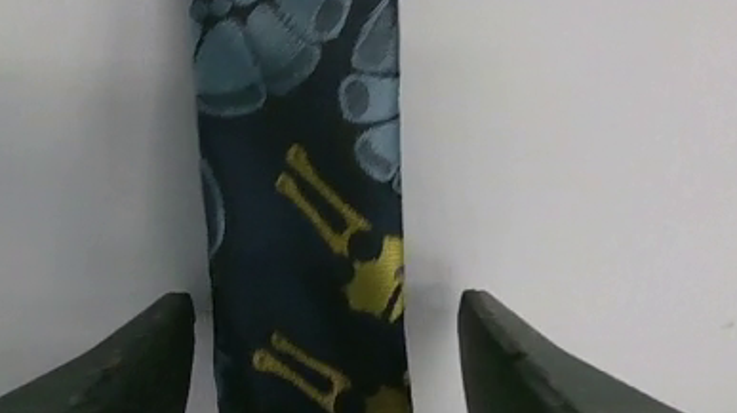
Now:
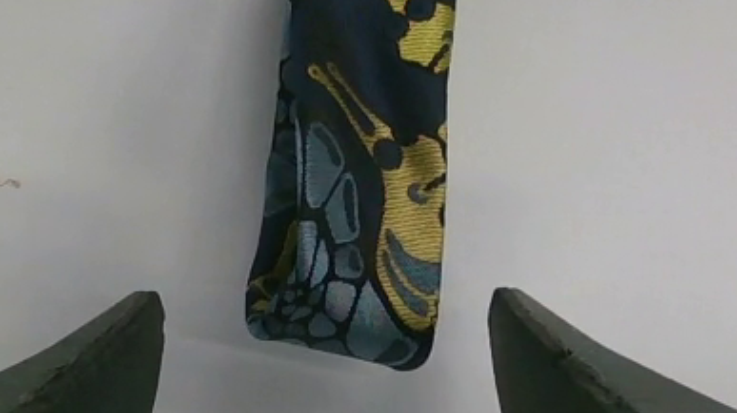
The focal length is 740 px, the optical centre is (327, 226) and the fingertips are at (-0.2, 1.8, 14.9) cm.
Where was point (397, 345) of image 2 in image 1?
out of view
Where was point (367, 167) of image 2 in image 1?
out of view
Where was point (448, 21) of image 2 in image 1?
[398, 256]
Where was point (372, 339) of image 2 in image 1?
out of view
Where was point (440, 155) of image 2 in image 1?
[406, 402]
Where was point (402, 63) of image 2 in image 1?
[353, 313]
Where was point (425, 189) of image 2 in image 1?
out of view
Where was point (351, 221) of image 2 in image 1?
out of view
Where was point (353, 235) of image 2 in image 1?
out of view
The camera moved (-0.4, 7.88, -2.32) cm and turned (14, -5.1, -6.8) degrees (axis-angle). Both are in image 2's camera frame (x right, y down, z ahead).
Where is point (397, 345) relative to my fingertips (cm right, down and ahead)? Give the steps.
Match in image 1: out of view, so can't triangulate
Depth ≈ 14.0 cm
Right of the camera = (x − centre x) × depth ÷ focal length = (397 − 327) × 14.0 ÷ 740 = 1.3 cm
Down from the camera = (y − centre y) × depth ÷ focal length = (345 − 226) × 14.0 ÷ 740 = 2.3 cm
From the fingertips = (right, down, depth) − fingertips = (1.3, 2.3, 14.0) − (-0.2, 1.8, 14.9) = (1.5, 0.5, -0.9) cm
Would closing now pinch that exact spot? yes
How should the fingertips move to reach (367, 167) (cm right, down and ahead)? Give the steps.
Match in image 1: out of view, so can't triangulate
Depth ≈ 14.2 cm
Right of the camera = (x − centre x) × depth ÷ focal length = (367 − 327) × 14.2 ÷ 740 = 0.8 cm
Down from the camera = (y − centre y) × depth ÷ focal length = (167 − 226) × 14.2 ÷ 740 = -1.1 cm
From the fingertips = (right, down, depth) − fingertips = (0.8, -1.1, 14.2) − (-0.2, 1.8, 14.9) = (1.0, -2.9, -0.7) cm
Would closing now pinch that exact spot? no
